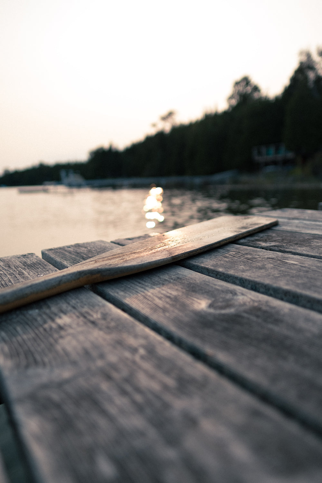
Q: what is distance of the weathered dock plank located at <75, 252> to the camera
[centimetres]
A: 65.6 cm.
